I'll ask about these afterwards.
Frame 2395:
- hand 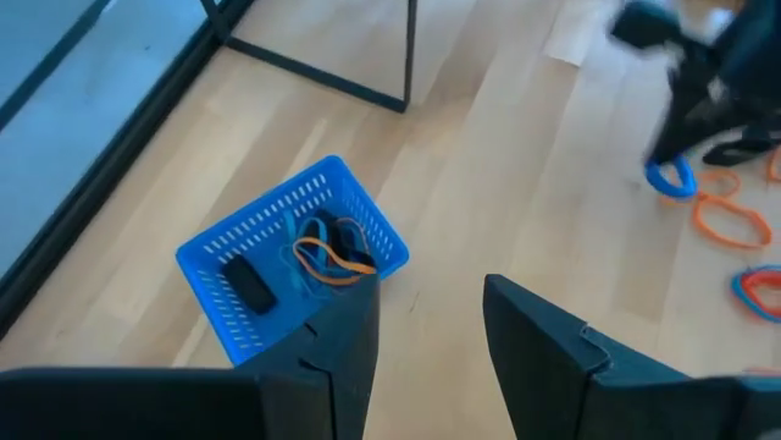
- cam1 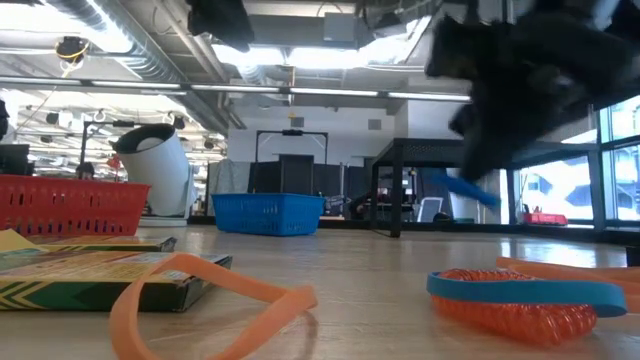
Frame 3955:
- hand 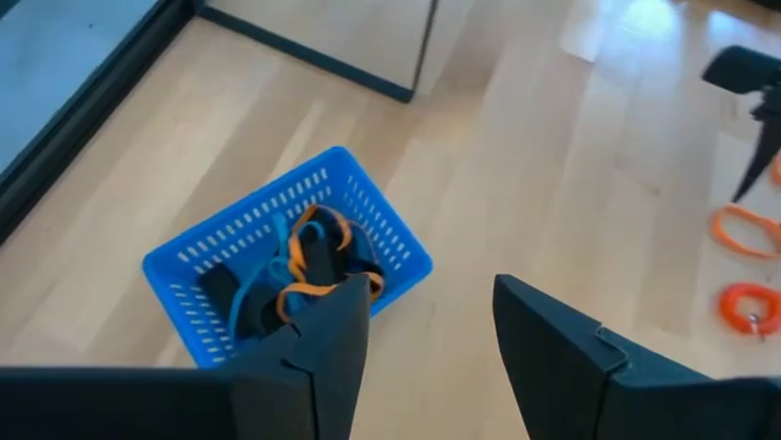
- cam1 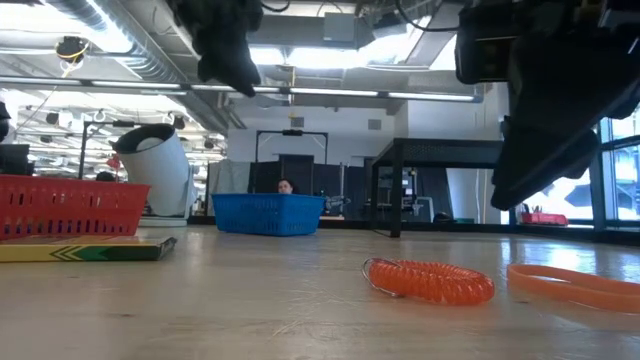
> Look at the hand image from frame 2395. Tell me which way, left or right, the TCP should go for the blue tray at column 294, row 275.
left
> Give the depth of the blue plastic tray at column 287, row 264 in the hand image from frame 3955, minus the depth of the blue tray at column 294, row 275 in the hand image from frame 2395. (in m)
-0.057 m
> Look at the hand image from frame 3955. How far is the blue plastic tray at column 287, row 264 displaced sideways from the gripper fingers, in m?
left: 0.087 m
